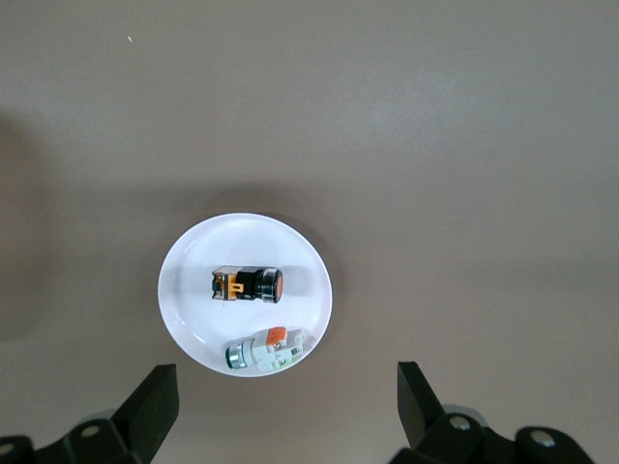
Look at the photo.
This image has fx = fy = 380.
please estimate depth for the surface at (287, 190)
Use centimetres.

38.7 centimetres

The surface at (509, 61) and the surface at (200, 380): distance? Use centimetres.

47.1 centimetres

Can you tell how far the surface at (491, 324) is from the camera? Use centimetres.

41.1 centimetres

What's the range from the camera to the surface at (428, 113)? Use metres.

0.365 metres

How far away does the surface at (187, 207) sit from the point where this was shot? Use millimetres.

393 millimetres

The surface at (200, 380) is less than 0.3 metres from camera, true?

no

